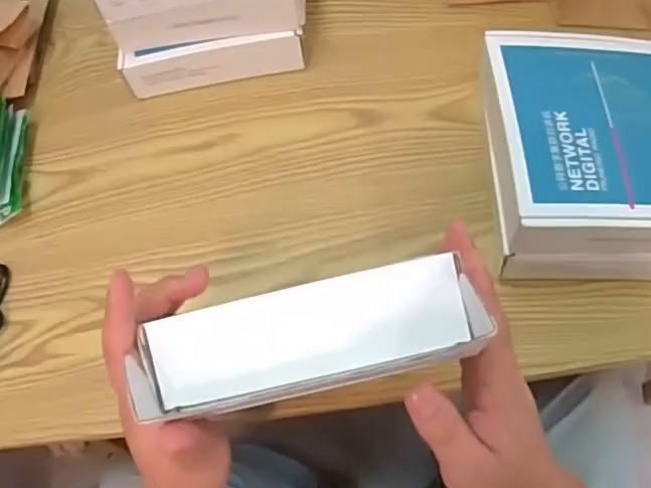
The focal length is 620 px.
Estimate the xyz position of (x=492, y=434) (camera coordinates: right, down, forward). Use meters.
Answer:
(0.090, 0.098, 0.310)

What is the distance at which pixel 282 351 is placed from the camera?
12.35 inches

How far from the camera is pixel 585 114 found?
0.435 m

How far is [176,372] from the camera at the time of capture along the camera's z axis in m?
0.313

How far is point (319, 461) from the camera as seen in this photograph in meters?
1.107

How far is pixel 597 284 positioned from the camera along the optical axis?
0.480m

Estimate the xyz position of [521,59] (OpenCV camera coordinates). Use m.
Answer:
(0.155, -0.151, 0.460)

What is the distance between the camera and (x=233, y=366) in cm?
31.2

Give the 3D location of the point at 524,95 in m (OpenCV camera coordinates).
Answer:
(0.151, -0.117, 0.445)

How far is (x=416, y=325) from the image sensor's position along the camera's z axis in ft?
1.033

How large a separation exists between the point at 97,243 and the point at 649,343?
49.8 centimetres

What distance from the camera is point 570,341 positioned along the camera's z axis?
1.586 ft

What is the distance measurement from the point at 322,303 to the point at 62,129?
427 mm

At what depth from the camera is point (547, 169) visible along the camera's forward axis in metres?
0.418
